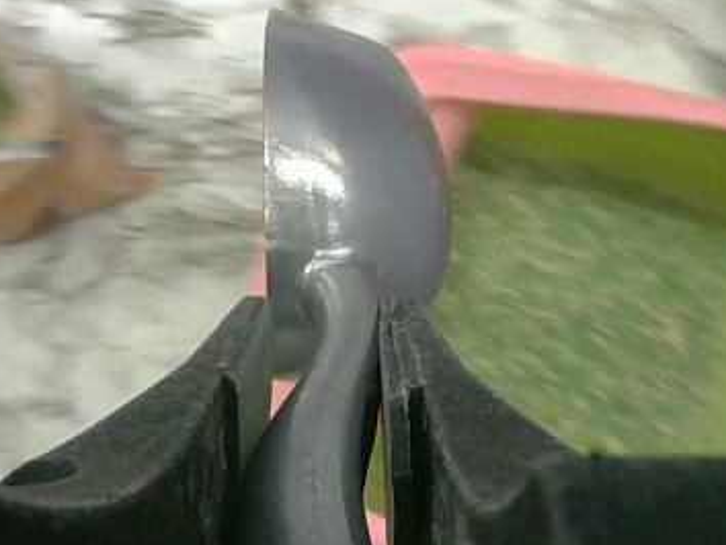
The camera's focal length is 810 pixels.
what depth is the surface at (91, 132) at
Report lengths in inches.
20.4 inches
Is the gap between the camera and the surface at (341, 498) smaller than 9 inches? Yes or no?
yes
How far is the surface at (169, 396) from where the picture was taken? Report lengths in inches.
3.8 inches
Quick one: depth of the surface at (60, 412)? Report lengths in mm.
515 millimetres
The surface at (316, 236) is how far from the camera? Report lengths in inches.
6.0 inches
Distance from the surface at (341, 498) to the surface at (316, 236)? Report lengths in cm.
6.2 centimetres
